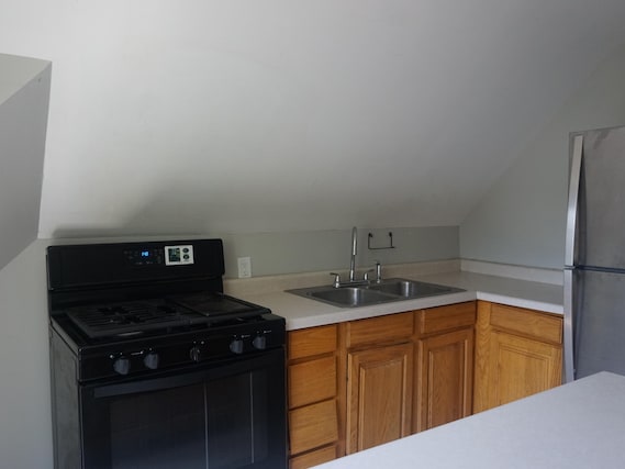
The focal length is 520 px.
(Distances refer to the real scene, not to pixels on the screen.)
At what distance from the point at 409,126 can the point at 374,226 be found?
2.50 ft

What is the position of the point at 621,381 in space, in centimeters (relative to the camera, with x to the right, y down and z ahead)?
(73, 35, 122)

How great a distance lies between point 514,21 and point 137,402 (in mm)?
1969

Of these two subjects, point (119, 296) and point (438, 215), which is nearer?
point (119, 296)

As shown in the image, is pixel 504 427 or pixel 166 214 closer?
pixel 504 427

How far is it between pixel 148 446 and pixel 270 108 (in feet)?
4.07

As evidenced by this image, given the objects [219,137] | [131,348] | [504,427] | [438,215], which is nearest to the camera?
[504,427]

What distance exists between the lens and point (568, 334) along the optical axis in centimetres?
213

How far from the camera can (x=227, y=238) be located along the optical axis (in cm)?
250

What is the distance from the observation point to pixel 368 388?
2.25 metres

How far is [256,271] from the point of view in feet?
8.47

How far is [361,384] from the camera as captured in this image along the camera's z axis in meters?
2.23

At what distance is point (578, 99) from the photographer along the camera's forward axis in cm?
270

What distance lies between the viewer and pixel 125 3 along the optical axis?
138cm

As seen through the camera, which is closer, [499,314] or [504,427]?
[504,427]

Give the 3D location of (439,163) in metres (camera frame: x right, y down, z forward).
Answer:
(0.67, -0.38, 2.74)

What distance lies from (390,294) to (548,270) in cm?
91

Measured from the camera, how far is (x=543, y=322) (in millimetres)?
2319

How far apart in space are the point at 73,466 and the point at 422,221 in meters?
2.22

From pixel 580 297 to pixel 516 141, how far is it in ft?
3.54

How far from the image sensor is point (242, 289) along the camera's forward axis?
251 cm

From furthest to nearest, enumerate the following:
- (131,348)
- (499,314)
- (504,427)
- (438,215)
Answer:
(438,215) > (499,314) > (131,348) > (504,427)

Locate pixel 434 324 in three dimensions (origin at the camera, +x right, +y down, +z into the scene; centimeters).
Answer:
(58, 43, 245)
